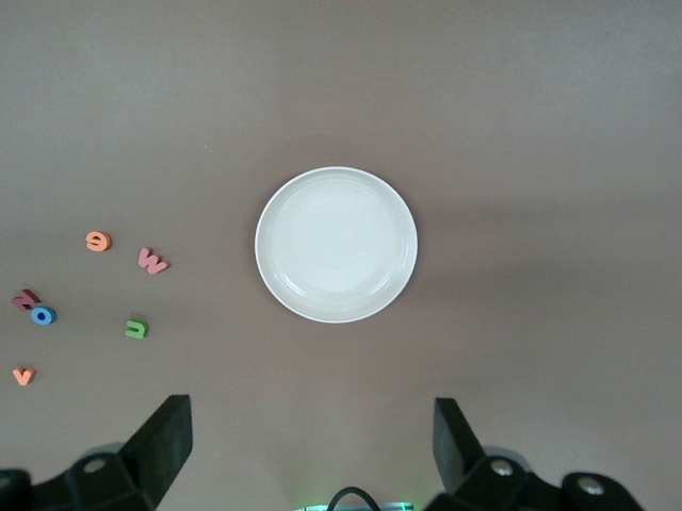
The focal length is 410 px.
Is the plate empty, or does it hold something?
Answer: The plate is empty.
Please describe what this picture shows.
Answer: The picture shows a round white plate on a plain greyish-brown surface, with several small colourful letter-shaped pieces to its left and the dark jaws of a gripper at the bottom edge.
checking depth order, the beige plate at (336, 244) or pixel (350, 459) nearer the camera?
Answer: The beige plate at (336, 244)
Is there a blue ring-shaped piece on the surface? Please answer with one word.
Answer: Yes
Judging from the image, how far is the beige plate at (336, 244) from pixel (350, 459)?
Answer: 34.5cm
